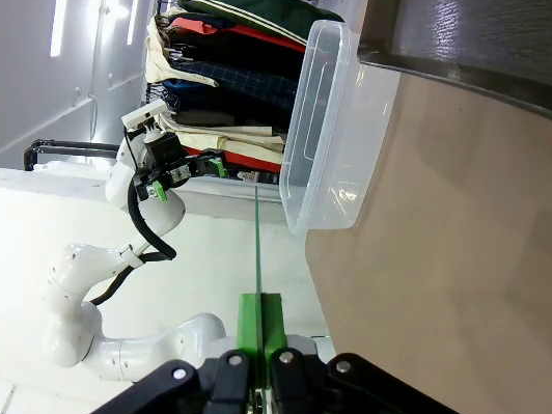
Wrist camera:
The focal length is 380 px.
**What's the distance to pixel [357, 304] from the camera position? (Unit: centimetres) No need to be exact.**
about 55 cm

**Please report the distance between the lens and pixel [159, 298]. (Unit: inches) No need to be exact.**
about 80 in

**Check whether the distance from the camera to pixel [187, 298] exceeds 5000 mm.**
no

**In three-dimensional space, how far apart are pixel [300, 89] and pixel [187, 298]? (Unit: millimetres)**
about 1672 mm

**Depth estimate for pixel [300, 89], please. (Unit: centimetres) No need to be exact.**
about 64 cm

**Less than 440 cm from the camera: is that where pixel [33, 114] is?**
yes

